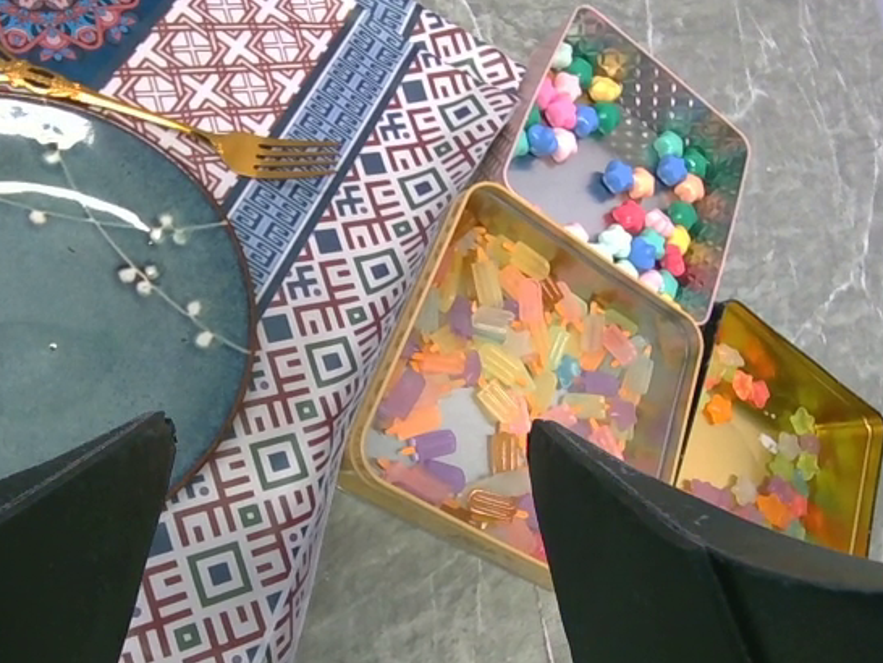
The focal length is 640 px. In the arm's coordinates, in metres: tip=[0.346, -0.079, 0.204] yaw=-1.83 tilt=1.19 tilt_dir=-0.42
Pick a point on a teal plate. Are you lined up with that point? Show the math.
Teal plate: pixel (29, 320)
Spot straight below the gripper: (223, 485)
Error right in the picture ≈ -0.096 m
Error up in the picture ≈ 0.071 m
Picture right, in the arm's axes = (cos(yaw), sin(yaw)) = (cos(-1.83), sin(-1.83)) = (-0.256, -0.967)
Picture up, in the arm's axes = (-sin(yaw), cos(yaw)) = (0.967, -0.256)
Move = error right · picture right + error up · picture up = -0.096 · (-0.256, -0.967) + 0.071 · (0.967, -0.256) = (0.093, 0.075) m
Target = tip + move = (0.346, -0.079) + (0.093, 0.075) = (0.439, -0.004) m
Distance to move = √(0.093² + 0.075²) = 0.119 m
Lined up (within 0.02 m)? 0.119 ≥ 0.02, so no
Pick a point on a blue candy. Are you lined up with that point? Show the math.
Blue candy: pixel (540, 135)
Spot straight below the gripper: (223, 485)
Error right in the picture ≈ 0.186 m
Error up in the picture ≈ 0.236 m
Picture right, in the arm's axes = (cos(yaw), sin(yaw)) = (cos(-1.83), sin(-1.83)) = (-0.256, -0.967)
Picture up, in the arm's axes = (-sin(yaw), cos(yaw)) = (0.967, -0.256)
Move = error right · picture right + error up · picture up = 0.186 · (-0.256, -0.967) + 0.236 · (0.967, -0.256) = (0.181, -0.240) m
Target = tip + move = (0.346, -0.079) + (0.181, -0.240) = (0.527, -0.319) m
Distance to move = √(0.181² + (-0.240)²) = 0.301 m
Lined up (within 0.02 m)? 0.301 ≥ 0.02, so no
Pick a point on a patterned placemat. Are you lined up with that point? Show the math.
Patterned placemat: pixel (277, 49)
Spot straight below the gripper: (223, 485)
Error right in the picture ≈ 0.010 m
Error up in the picture ≈ 0.258 m
Picture right, in the arm's axes = (cos(yaw), sin(yaw)) = (cos(-1.83), sin(-1.83)) = (-0.256, -0.967)
Picture up, in the arm's axes = (-sin(yaw), cos(yaw)) = (0.967, -0.256)
Move = error right · picture right + error up · picture up = 0.010 · (-0.256, -0.967) + 0.258 · (0.967, -0.256) = (0.247, -0.076) m
Target = tip + move = (0.346, -0.079) + (0.247, -0.076) = (0.593, -0.155) m
Distance to move = √(0.247² + (-0.076)²) = 0.258 m
Lined up (within 0.02 m)? 0.258 ≥ 0.02, so no
